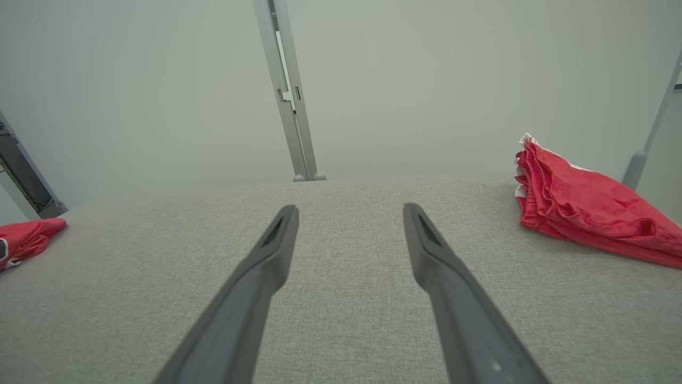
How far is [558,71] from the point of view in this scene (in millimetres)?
639

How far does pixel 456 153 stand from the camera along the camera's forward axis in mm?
765

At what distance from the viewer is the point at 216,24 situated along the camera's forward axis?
0.669m

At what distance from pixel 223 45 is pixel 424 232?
31.47 inches

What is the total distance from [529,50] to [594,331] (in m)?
0.681

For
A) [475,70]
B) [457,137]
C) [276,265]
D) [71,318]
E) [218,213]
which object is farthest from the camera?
[457,137]

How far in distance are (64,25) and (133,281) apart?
2.933 feet

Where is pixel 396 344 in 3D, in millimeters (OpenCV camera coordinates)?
(43, 119, 201)

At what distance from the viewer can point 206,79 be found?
29.07 inches

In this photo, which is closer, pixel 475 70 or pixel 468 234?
pixel 468 234

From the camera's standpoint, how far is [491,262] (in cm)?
25.9

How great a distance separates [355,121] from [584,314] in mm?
644

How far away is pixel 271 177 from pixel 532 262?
0.753 metres

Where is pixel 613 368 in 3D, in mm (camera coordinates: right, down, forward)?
(185, 121, 165)

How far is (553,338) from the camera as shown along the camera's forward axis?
0.619ft

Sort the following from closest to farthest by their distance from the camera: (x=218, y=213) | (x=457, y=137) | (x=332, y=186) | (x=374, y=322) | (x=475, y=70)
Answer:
(x=374, y=322)
(x=218, y=213)
(x=332, y=186)
(x=475, y=70)
(x=457, y=137)

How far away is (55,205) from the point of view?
101.3 cm

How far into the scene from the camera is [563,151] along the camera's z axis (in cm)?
72.9

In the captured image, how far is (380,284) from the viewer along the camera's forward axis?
25.1cm

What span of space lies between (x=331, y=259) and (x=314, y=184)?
214 mm

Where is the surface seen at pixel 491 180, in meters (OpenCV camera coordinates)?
(0.241, -0.016, 0.418)

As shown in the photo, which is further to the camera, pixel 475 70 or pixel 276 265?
pixel 475 70
